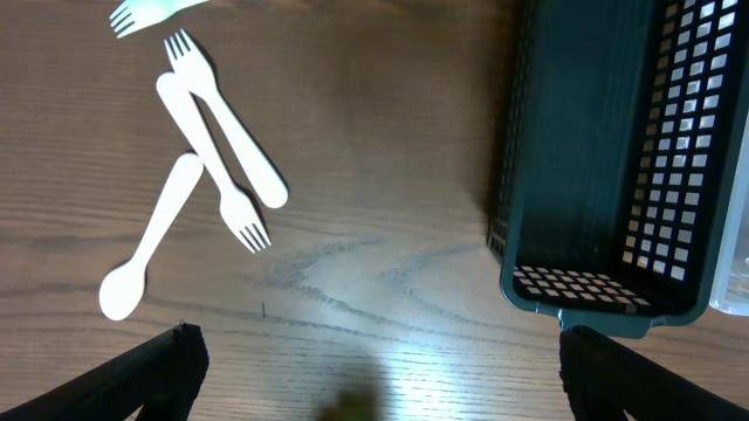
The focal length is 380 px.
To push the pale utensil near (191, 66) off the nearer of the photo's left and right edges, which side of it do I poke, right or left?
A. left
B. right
B. right
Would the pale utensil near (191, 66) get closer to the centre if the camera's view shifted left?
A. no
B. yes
B. yes
